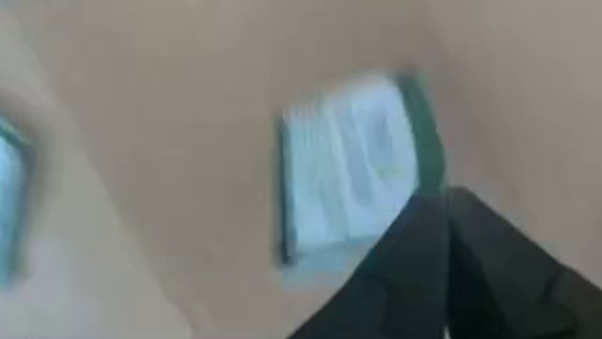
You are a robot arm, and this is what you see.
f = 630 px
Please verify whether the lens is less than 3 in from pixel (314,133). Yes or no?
no

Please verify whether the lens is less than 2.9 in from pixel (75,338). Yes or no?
no

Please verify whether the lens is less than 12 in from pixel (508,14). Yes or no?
yes

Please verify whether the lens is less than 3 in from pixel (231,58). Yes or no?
no

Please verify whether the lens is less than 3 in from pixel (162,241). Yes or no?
no

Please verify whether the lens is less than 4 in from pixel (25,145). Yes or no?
no

